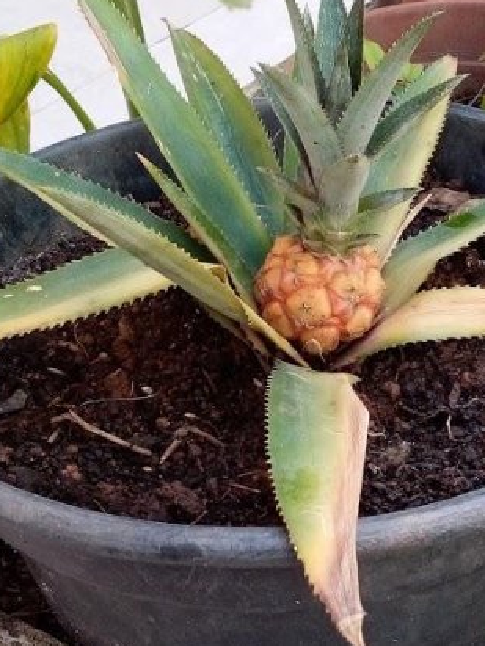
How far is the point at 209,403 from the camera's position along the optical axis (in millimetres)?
698

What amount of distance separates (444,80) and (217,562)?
0.38 meters

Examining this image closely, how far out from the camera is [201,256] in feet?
2.34

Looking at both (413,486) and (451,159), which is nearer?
(413,486)

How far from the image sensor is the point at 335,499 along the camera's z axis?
0.49 metres

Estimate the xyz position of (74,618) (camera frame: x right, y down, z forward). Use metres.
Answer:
(-0.11, 0.19, 0.67)

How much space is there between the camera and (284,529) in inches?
19.5

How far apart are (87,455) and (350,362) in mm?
178

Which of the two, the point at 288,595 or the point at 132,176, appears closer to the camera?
the point at 288,595

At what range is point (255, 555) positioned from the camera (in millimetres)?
491

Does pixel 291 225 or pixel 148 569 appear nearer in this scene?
pixel 148 569

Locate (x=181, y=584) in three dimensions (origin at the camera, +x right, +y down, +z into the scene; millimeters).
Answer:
(-31, 133, 528)

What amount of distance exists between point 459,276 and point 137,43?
0.97ft

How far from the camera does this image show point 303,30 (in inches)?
24.5

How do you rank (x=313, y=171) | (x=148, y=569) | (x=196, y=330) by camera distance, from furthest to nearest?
(x=196, y=330)
(x=313, y=171)
(x=148, y=569)

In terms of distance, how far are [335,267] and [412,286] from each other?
79 millimetres

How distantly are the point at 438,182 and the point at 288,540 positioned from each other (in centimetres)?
46

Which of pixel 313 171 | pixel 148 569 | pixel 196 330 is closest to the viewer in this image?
pixel 148 569

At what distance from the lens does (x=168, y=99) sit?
2.23 feet

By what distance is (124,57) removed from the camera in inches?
26.8

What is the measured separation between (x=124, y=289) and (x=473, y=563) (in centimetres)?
27

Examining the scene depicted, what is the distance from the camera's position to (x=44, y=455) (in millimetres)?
671

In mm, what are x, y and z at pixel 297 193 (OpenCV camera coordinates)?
(33, -76, 615)
